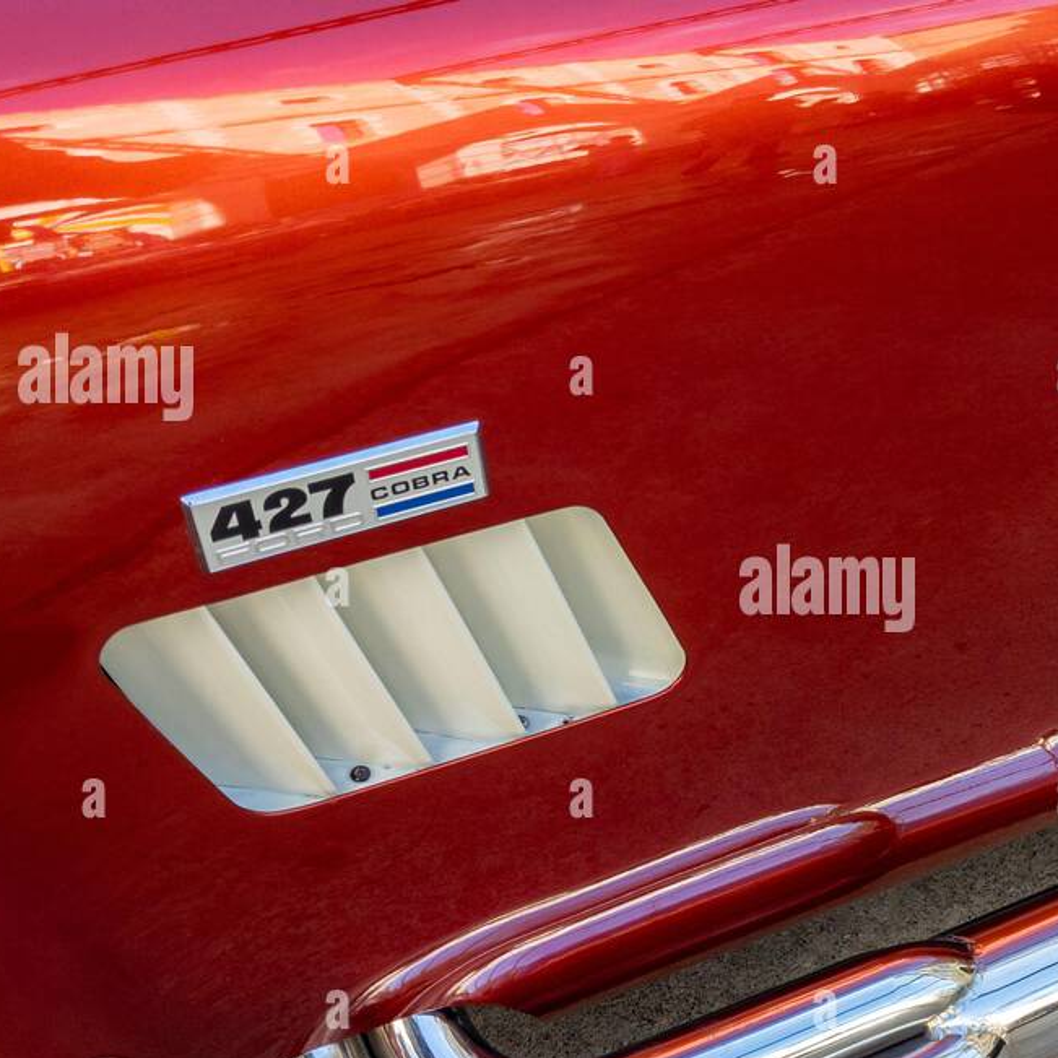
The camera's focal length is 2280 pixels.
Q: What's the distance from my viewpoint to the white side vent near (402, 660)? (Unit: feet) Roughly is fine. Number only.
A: 4
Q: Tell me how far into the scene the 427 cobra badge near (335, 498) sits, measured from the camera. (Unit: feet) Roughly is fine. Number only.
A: 4
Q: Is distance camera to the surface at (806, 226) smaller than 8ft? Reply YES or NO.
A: YES.
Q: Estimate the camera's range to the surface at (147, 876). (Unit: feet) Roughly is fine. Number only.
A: 4
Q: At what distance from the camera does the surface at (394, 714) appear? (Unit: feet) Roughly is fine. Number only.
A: 4
